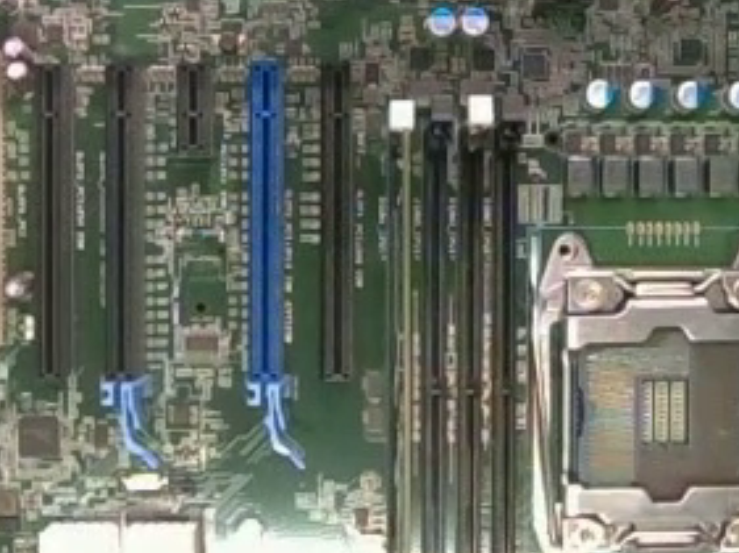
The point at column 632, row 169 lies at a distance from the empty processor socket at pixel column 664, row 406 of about 7 centimetres.
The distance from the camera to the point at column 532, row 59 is 30 centimetres.
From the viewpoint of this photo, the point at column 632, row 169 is 30 centimetres away.
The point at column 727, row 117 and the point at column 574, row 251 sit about 6 centimetres from each other.
